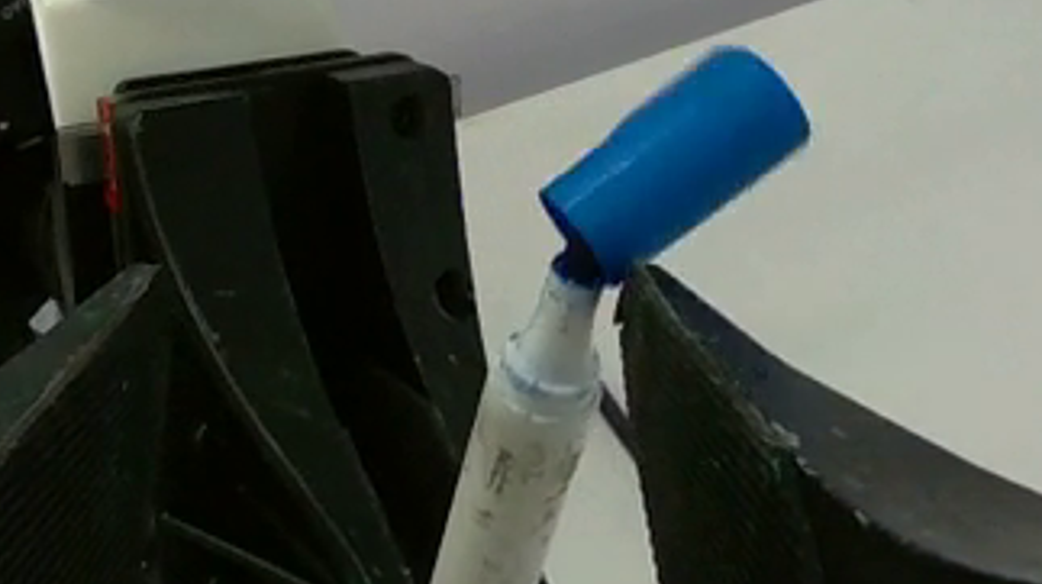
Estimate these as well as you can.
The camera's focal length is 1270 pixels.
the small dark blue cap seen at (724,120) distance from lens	13.3 cm.
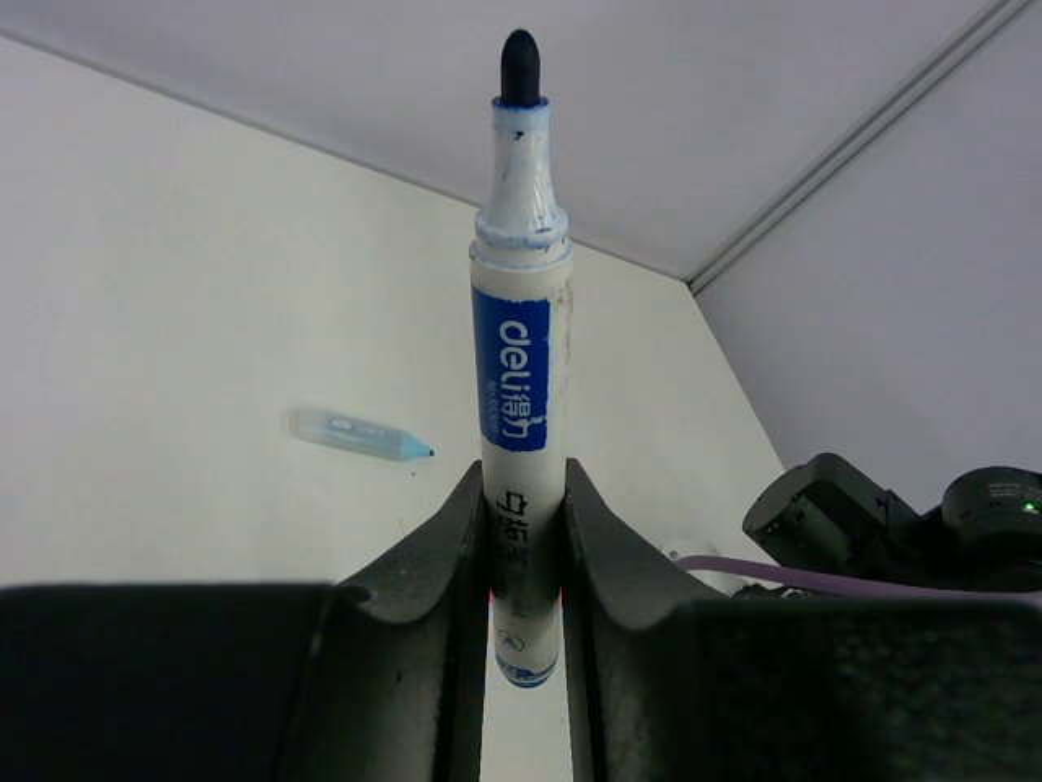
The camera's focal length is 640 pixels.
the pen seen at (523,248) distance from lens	8.8 cm.
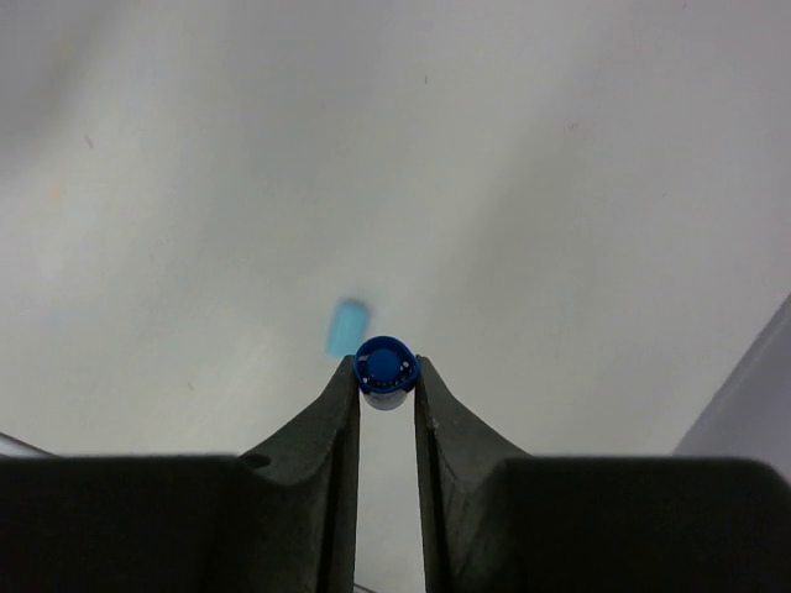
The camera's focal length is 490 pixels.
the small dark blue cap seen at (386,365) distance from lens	12.7 cm.
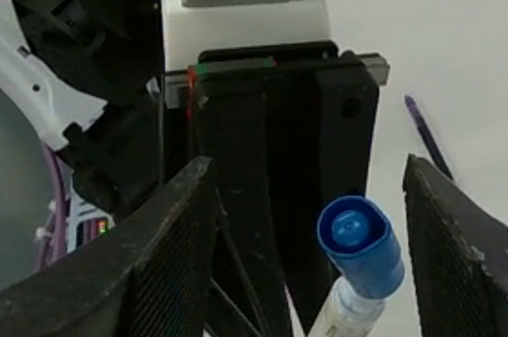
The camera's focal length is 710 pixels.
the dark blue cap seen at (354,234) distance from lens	15.5 cm.
